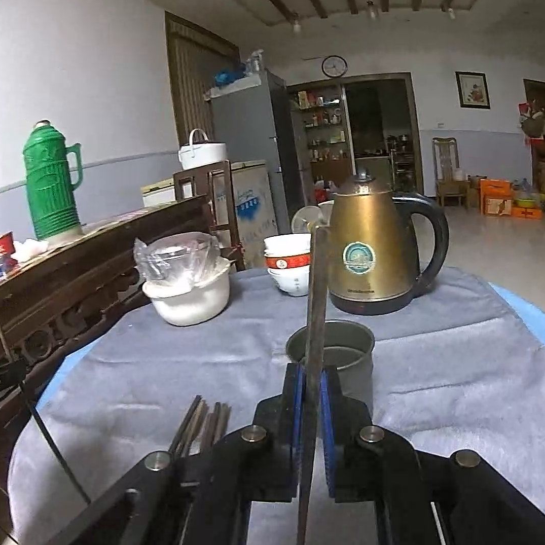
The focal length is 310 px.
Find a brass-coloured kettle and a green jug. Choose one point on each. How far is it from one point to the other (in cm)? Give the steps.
Brass-coloured kettle: at (376, 275), depth ≈ 47.8 cm
Green jug: at (49, 190), depth ≈ 52.0 cm
Difference across the image ≈ 74.4 cm
Depth difference = 52.0 - 47.8 = 4.2 cm
Straight-line distance = √(difference across the image² + depth difference²) = √(74.4² + 4.2²) = 74.5 cm
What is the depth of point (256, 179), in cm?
233.5
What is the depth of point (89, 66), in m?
1.191
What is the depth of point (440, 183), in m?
3.885
